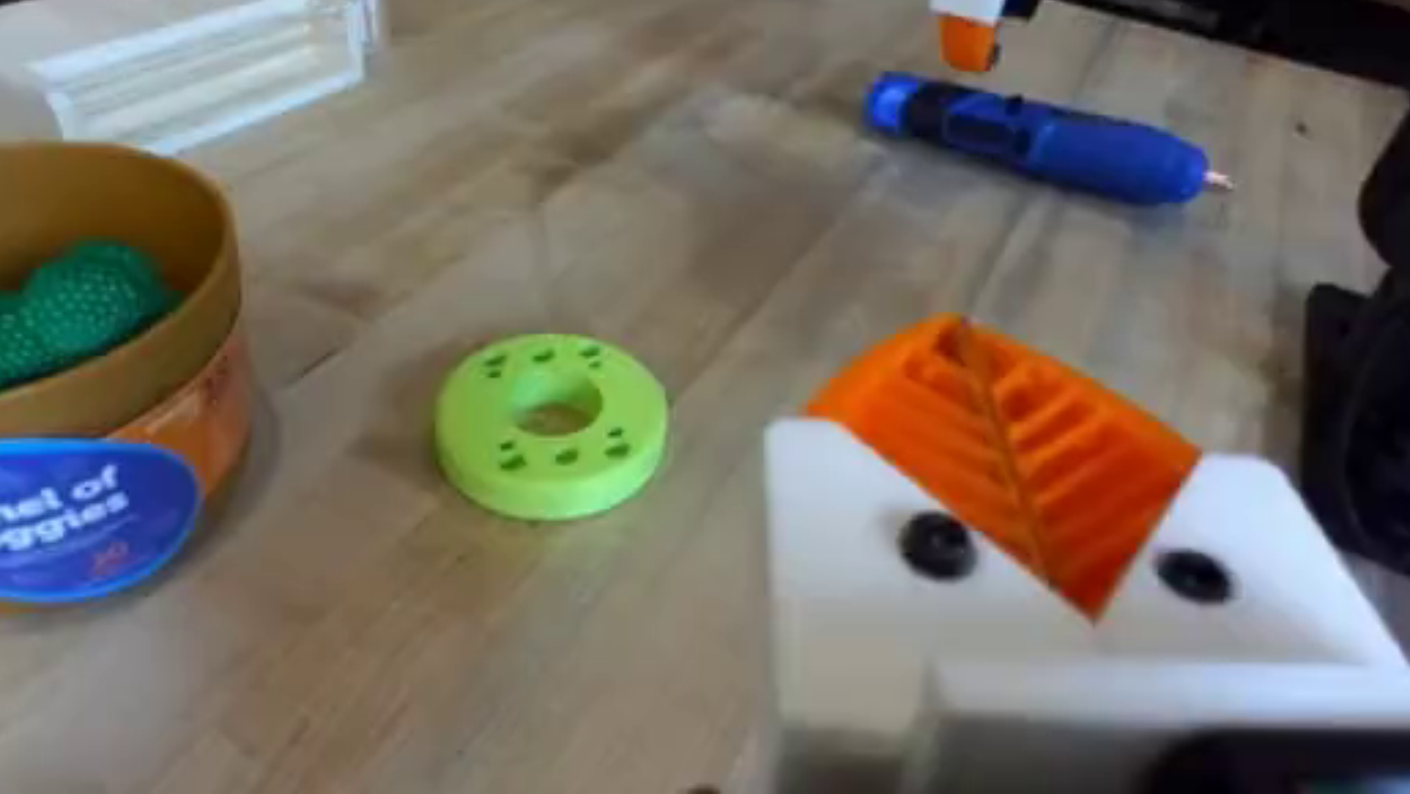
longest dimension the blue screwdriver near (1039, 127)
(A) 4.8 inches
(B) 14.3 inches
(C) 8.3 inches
C
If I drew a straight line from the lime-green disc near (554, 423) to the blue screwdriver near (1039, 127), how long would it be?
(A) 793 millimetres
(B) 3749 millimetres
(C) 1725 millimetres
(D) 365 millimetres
D
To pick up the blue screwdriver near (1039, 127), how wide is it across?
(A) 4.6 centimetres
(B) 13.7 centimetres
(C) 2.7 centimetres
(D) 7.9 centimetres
A
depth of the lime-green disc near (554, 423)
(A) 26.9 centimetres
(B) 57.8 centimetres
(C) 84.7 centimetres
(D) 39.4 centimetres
D
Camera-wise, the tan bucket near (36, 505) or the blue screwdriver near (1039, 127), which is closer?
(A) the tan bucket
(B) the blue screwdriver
A
